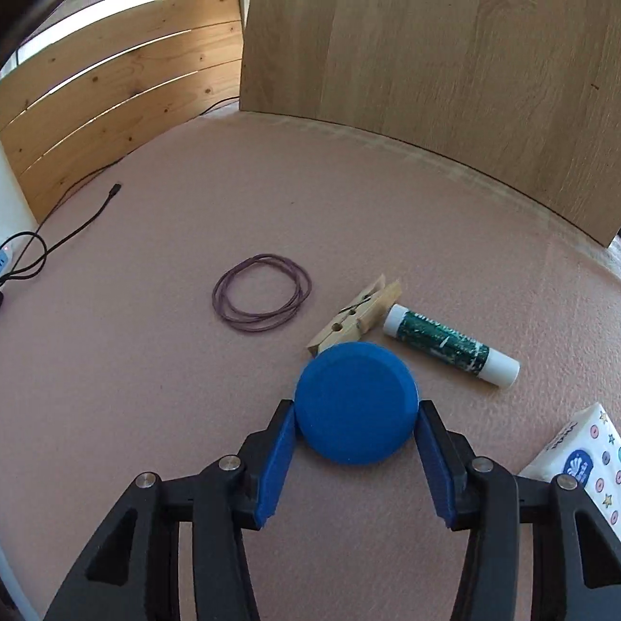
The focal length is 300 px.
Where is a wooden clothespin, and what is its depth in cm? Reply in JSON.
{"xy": [356, 316], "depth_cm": 14.0}
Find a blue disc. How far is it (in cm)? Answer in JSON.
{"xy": [356, 402], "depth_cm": 10.7}
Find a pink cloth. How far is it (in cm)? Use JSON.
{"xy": [163, 382], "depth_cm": 12.8}
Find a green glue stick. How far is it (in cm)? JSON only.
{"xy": [449, 345], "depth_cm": 13.2}
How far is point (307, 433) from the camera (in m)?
0.107
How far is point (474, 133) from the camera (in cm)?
23.3
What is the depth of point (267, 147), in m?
0.263
